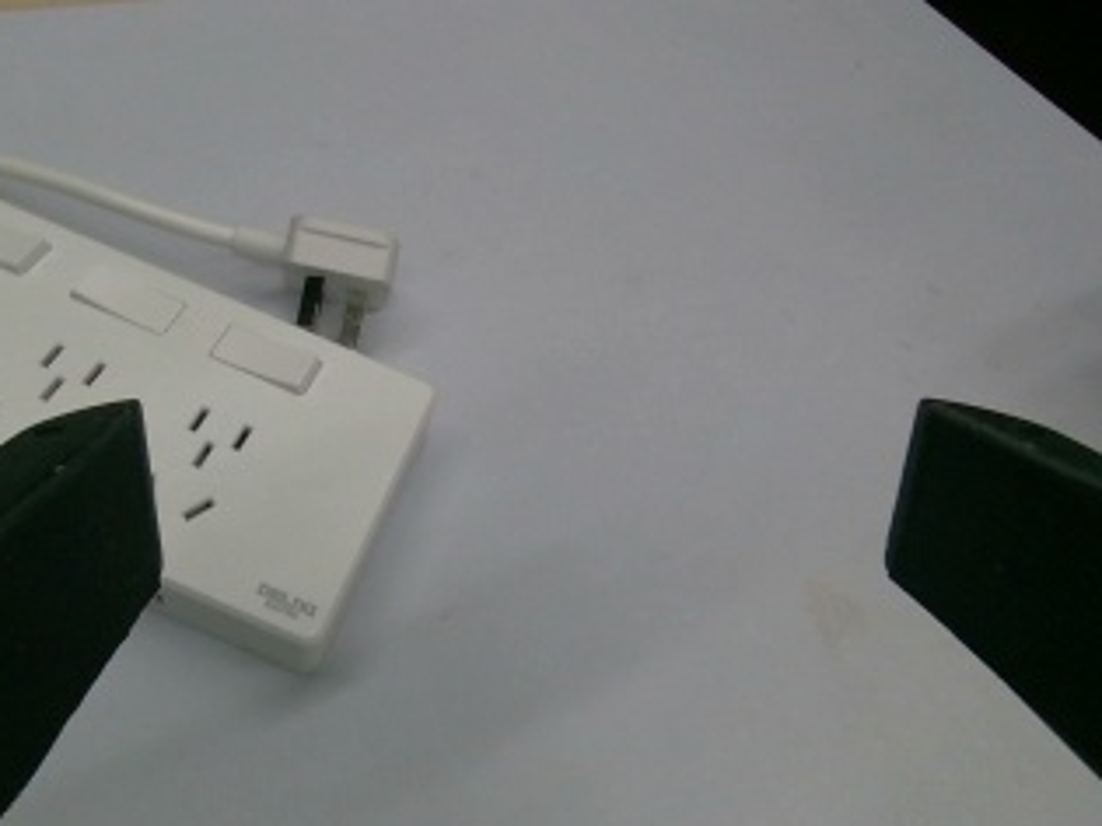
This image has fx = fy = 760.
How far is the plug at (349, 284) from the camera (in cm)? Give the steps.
True size: about 3.2 cm
Edge pixels: (287, 271), (386, 292)
Size in pixels = sqrt((386 - 287)^2 + (292 - 271)^2) = 101 px
Depth = focal length * true size / size in pixels = 760 * 3.2 / 101 = 24.1 cm
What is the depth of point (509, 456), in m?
0.248
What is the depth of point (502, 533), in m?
0.233
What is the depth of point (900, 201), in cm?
38.5
